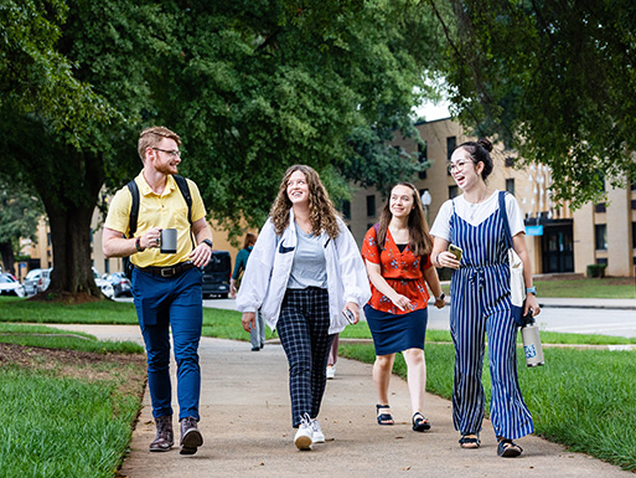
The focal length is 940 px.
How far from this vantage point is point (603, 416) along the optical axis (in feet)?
22.5

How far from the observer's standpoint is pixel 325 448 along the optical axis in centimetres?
624

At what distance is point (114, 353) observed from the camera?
12890 millimetres

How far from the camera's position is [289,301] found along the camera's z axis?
648 cm

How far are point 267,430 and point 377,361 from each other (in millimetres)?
1119

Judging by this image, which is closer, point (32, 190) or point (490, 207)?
point (490, 207)

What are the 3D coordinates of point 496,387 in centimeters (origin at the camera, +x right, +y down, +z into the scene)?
(113, 95, 598)

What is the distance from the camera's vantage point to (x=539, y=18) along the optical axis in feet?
33.7

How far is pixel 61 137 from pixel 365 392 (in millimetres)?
17468

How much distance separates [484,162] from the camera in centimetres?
632

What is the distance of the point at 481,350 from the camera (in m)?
6.28

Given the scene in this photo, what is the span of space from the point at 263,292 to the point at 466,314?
4.58 feet

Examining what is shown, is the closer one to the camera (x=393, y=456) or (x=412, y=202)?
(x=393, y=456)

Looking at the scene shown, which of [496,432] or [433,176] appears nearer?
[496,432]

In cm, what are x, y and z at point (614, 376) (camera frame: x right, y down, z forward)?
(296, 137, 938)

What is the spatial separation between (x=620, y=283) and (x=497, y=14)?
34751 millimetres

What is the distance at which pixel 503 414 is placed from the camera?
588cm

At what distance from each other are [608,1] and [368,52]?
55.1ft

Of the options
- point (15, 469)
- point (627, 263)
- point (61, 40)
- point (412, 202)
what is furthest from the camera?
point (627, 263)

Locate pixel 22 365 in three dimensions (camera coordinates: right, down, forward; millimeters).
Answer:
(-3056, 1310, 9709)

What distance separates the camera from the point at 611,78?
9.82 metres

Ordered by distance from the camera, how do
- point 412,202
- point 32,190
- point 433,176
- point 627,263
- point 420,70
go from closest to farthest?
point 412,202 < point 420,70 < point 32,190 < point 627,263 < point 433,176

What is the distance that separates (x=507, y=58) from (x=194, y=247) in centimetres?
586
